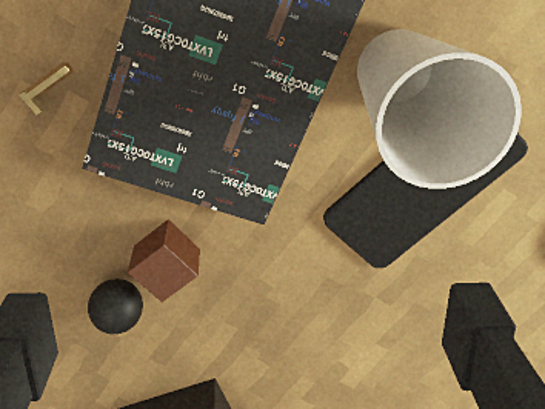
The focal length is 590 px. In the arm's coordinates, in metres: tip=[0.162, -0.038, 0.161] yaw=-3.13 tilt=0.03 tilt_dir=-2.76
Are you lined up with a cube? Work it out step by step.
Cube: at (165, 260)
Going straight down, the gripper lands at: (235, 62)
Offset right in the image ≈ -0.055 m
Offset up in the image ≈ -0.143 m
Image right, in the arm's axes = (cos(yaw), sin(yaw)) = (cos(-3.13), sin(-3.13)) = (-1.000, -0.012)
Image up, in the arm's axes = (-sin(yaw), cos(yaw)) = (0.012, -1.000)
Move = offset right * image right + offset up * image up = -0.055 * (-1.000, -0.012) + (-0.143) * (0.012, -1.000) = (0.053, 0.144) m
Target = tip + move = (0.162, -0.038) + (0.053, 0.144) = (0.215, 0.106) m
Distance to move = sqrt(0.053^2 + 0.144^2) = 0.153 m
Lined up (within 0.02 m)? 0.153 >= 0.02, so no
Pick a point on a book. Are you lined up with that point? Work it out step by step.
Book: at (225, 51)
Going straight down, the gripper lands at: (235, 62)
Offset right in the image ≈ -0.006 m
Offset up in the image ≈ 0.008 m
Image right, in the arm's axes = (cos(yaw), sin(yaw)) = (cos(-3.13), sin(-3.13)) = (-1.000, -0.012)
Image up, in the arm's axes = (-sin(yaw), cos(yaw)) = (0.012, -1.000)
Move = offset right * image right + offset up * image up = -0.006 * (-1.000, -0.012) + 0.008 * (0.012, -1.000) = (0.006, -0.008) m
Target = tip + move = (0.162, -0.038) + (0.006, -0.008) = (0.168, -0.046) m
Distance to move = sqrt(0.006^2 + (-0.008)^2) = 0.010 m
Lined up (within 0.02 m)? 0.010 < 0.02, so yes
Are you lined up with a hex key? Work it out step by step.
Hex key: at (43, 86)
Going straight down, the gripper lands at: (235, 62)
Offset right in the image ≈ -0.131 m
Offset up in the image ≈ -0.018 m
Image right, in the arm's axes = (cos(yaw), sin(yaw)) = (cos(-3.13), sin(-3.13)) = (-1.000, -0.012)
Image up, in the arm's axes = (-sin(yaw), cos(yaw)) = (0.012, -1.000)
Move = offset right * image right + offset up * image up = -0.131 * (-1.000, -0.012) + (-0.018) * (0.012, -1.000) = (0.131, 0.020) m
Target = tip + move = (0.162, -0.038) + (0.131, 0.020) = (0.293, -0.018) m
Distance to move = sqrt(0.131^2 + 0.020^2) = 0.133 m
Lined up (within 0.02 m)? 0.133 >= 0.02, so no
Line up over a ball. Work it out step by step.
Ball: at (114, 306)
Going straight down, the gripper lands at: (235, 62)
Offset right in the image ≈ -0.095 m
Offset up in the image ≈ -0.183 m
Image right, in the arm's axes = (cos(yaw), sin(yaw)) = (cos(-3.13), sin(-3.13)) = (-1.000, -0.012)
Image up, in the arm's axes = (-sin(yaw), cos(yaw)) = (0.012, -1.000)
Move = offset right * image right + offset up * image up = -0.095 * (-1.000, -0.012) + (-0.183) * (0.012, -1.000) = (0.093, 0.184) m
Target = tip + move = (0.162, -0.038) + (0.093, 0.184) = (0.255, 0.146) m
Distance to move = sqrt(0.093^2 + 0.184^2) = 0.206 m
Lined up already (within 0.02 m)? 0.206 >= 0.02, so no
